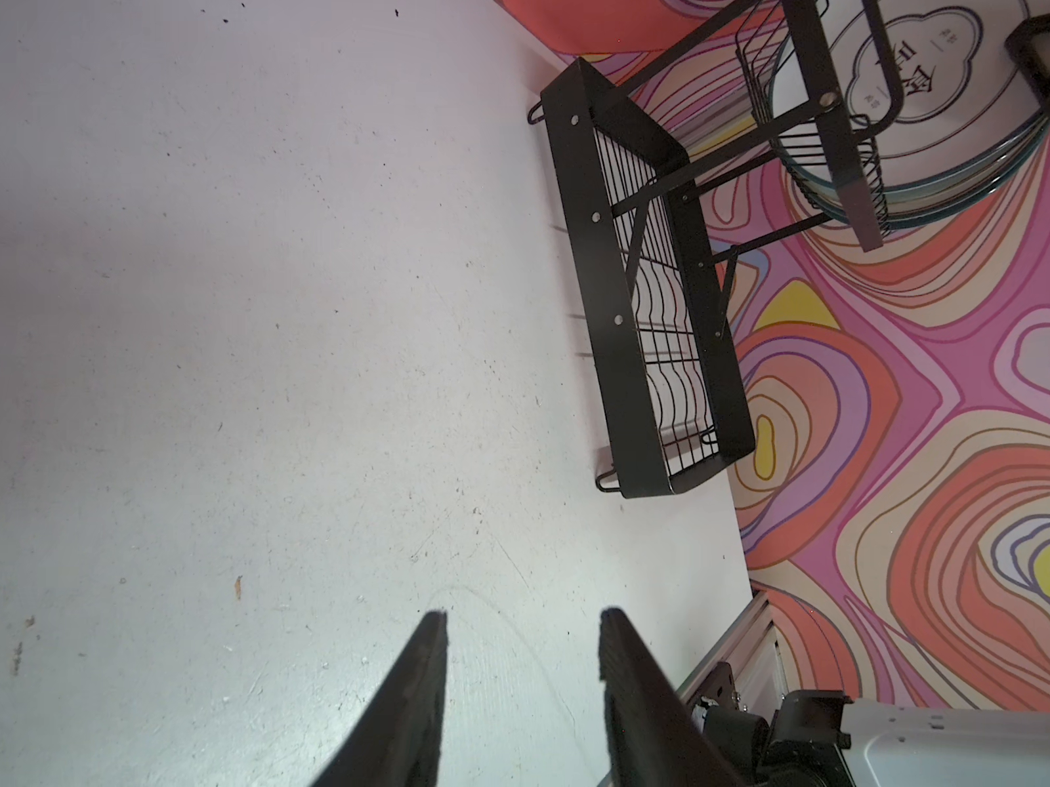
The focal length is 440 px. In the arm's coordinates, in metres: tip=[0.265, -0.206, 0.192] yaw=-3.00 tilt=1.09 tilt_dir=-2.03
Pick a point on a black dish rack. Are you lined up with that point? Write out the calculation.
Black dish rack: at (588, 116)
Going straight down, the gripper lands at: (247, 594)
Gap right in the image ≈ 0.190 m
Gap up in the image ≈ 0.381 m
Image right, in the arm's axes = (cos(yaw), sin(yaw)) = (cos(-3.00), sin(-3.00)) = (-0.990, -0.141)
Image up, in the arm's axes = (-sin(yaw), cos(yaw)) = (0.141, -0.990)
Move = gap right × image right + gap up × image up = 0.190 × (-0.990, -0.141) + 0.381 × (0.141, -0.990) = (-0.134, -0.404) m
Goal = tip + move = (0.265, -0.206) + (-0.134, -0.404) = (0.131, -0.610) m
Distance to move = √((-0.134)² + (-0.404)²) = 0.426 m
Lined up (within 0.02 m)? 0.426 ≥ 0.02, so no
